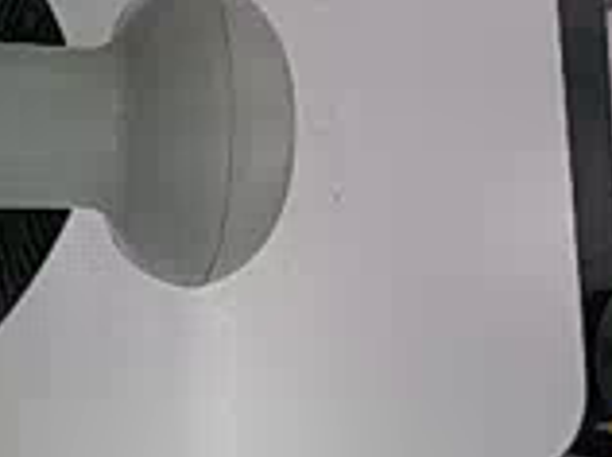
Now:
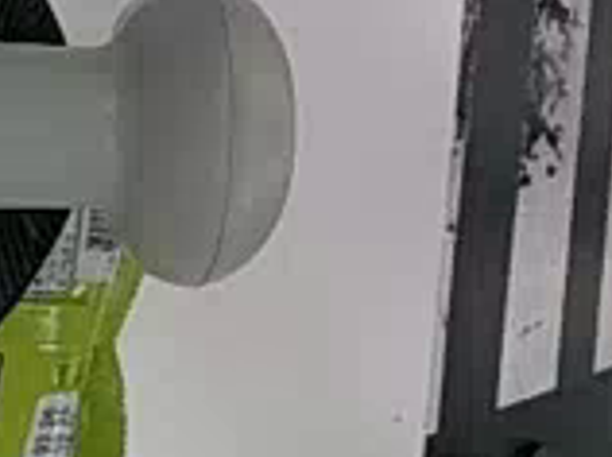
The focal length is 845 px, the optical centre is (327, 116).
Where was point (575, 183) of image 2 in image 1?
out of view
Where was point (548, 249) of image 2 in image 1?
out of view
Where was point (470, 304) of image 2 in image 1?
[576, 128]
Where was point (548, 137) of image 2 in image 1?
out of view
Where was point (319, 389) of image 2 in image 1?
out of view
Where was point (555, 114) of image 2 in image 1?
out of view
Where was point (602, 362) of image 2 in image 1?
out of view
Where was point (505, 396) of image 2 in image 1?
out of view
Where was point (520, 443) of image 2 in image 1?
out of view
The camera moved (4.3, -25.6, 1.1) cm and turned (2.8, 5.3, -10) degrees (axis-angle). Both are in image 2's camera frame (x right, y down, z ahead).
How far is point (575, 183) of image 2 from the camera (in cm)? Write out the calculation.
Match in image 1: out of view, so can't triangulate
Depth by eye ≈ 265.9 cm
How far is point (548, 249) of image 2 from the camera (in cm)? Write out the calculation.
Match in image 1: out of view, so can't triangulate
Depth by eye ≈ 252.1 cm
